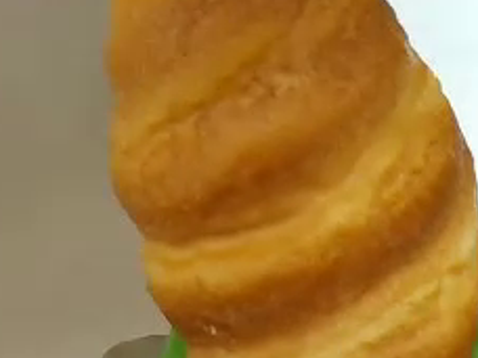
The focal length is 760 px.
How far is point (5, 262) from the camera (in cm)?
27.8
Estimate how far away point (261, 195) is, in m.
0.099
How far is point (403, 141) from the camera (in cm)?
10.4
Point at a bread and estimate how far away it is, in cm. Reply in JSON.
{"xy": [296, 179], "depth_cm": 9.9}
